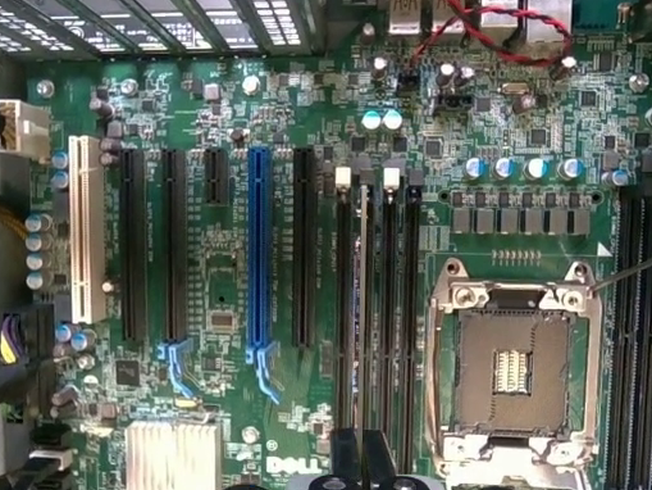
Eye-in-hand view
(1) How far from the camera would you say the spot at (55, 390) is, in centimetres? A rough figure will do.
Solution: About 25 centimetres.
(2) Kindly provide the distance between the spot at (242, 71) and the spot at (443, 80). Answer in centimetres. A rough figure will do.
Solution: About 9 centimetres.
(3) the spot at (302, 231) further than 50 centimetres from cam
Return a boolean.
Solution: False
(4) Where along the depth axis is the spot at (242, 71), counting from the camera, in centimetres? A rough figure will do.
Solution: About 23 centimetres.
